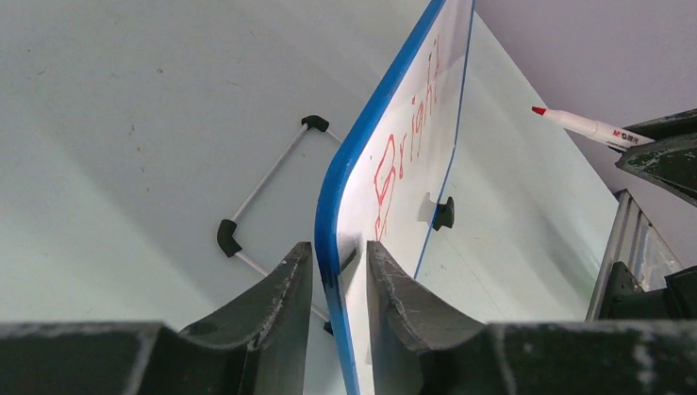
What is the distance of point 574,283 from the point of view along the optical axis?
0.510m

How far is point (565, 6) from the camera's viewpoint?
0.654 meters

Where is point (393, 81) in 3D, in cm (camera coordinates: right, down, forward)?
(1.8, -4.6, 16.2)

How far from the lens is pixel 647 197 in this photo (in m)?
0.728

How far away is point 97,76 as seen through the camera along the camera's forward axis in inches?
11.07

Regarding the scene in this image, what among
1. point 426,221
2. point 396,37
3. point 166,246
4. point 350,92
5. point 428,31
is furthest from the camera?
point 396,37

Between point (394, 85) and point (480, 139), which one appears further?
point (480, 139)

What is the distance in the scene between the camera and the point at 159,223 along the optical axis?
26.2 cm

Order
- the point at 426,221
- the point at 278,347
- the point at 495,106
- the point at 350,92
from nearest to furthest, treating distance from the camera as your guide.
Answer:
the point at 278,347 → the point at 426,221 → the point at 350,92 → the point at 495,106

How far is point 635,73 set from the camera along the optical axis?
25.34 inches

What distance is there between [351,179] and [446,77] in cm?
17.6

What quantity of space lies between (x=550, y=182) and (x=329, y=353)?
17.75 inches

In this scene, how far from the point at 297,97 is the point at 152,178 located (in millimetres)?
158

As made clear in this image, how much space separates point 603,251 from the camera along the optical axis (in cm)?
59.1

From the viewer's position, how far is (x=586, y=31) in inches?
25.79

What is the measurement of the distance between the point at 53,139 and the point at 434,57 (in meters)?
0.237

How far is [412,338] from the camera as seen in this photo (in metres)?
0.063

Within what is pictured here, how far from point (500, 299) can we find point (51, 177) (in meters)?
0.395

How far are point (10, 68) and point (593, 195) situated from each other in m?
0.734

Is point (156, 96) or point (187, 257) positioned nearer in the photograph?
point (187, 257)

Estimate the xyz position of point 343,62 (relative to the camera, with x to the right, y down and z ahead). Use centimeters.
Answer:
(-0.5, -14.6, 43.9)

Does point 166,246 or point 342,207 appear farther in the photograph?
point 166,246

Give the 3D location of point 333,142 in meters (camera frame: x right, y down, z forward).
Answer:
(-0.014, -0.051, 0.377)
